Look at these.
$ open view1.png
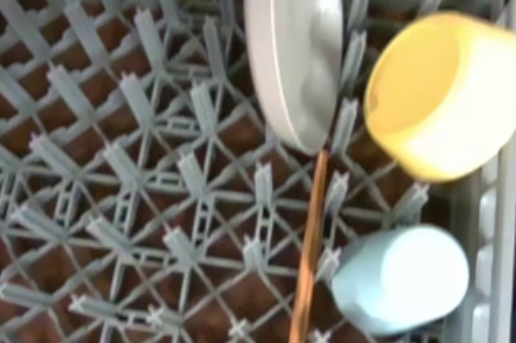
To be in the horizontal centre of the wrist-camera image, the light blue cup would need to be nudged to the left.
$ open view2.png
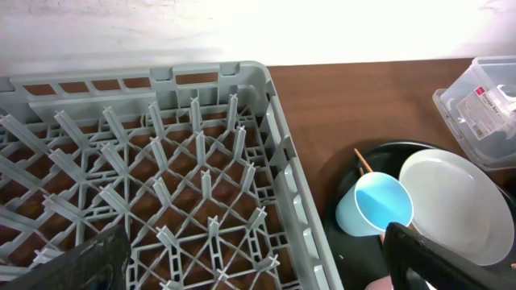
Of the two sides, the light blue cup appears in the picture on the right.
